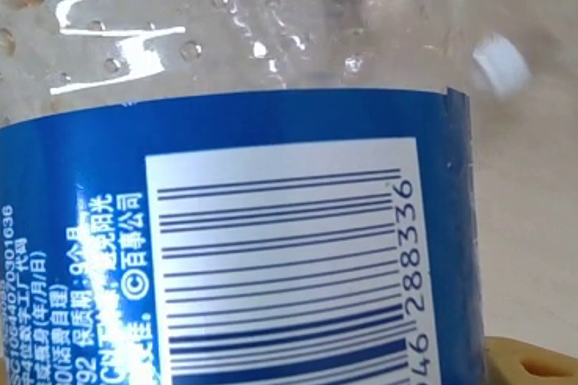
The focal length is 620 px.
Does a push to the right in the image carry the white cap @ 501,74 toward or away from the bottle @ 278,315? Away from.
If the image is given a quarter turn clockwise, would the white cap @ 501,74 end up below or above the bottle @ 278,315? Below.
If the arm drove the camera straight at either of the bottle @ 278,315 or the white cap @ 501,74 at the same speed, which would leave less time to stop before impact? The bottle.
